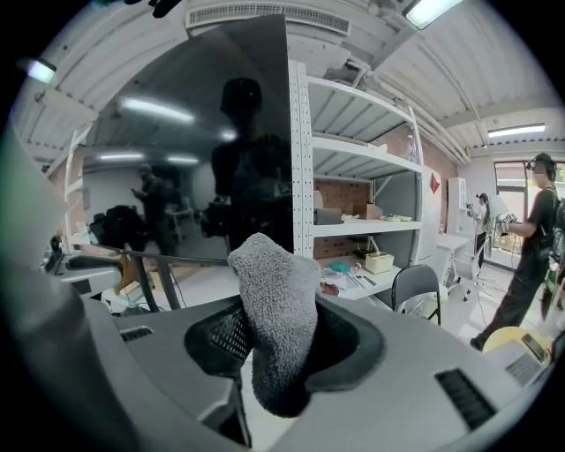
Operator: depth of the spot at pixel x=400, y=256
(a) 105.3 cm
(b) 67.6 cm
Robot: (a) 105.3 cm
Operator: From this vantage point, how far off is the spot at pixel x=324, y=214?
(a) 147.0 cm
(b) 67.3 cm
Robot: (b) 67.3 cm
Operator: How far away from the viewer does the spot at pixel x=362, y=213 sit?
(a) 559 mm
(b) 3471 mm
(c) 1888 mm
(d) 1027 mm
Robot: (d) 1027 mm
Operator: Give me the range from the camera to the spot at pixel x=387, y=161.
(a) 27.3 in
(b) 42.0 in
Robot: (a) 27.3 in
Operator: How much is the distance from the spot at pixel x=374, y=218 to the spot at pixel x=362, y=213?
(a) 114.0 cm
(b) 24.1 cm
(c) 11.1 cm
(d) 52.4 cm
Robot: (c) 11.1 cm
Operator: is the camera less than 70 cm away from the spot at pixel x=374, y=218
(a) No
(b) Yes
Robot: (a) No
